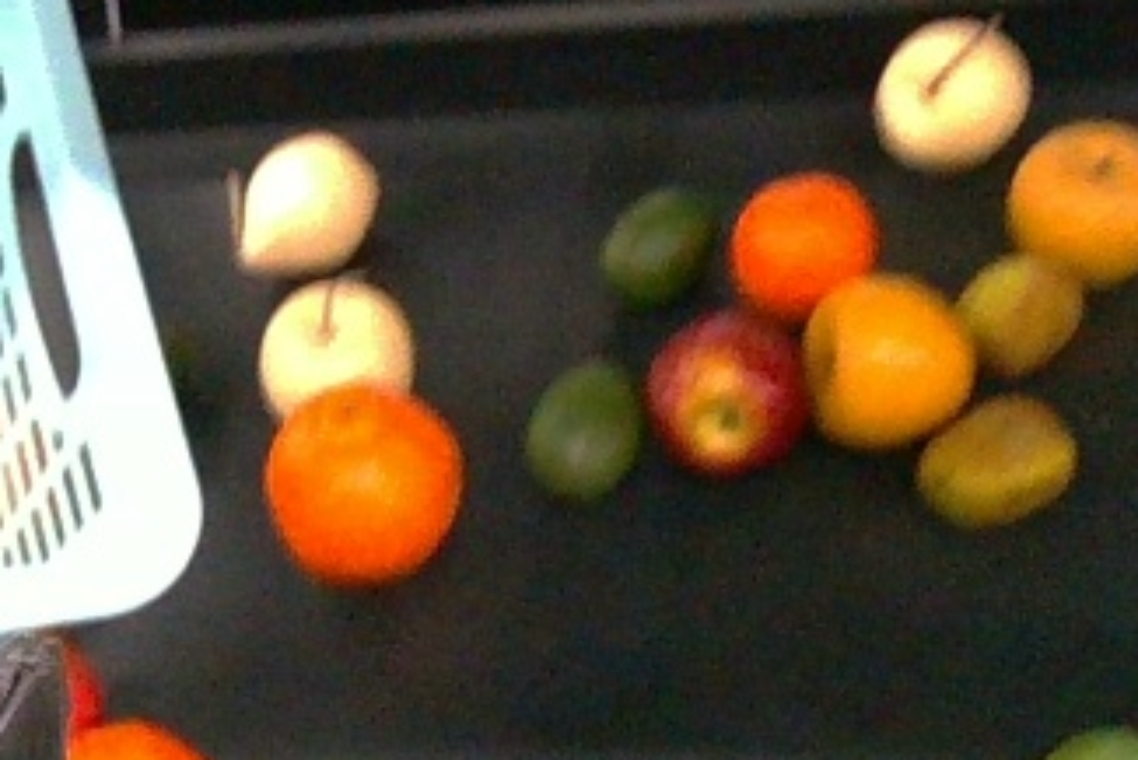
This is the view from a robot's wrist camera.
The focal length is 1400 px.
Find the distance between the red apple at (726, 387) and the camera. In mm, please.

about 674 millimeters

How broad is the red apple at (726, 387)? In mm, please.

about 79 millimeters

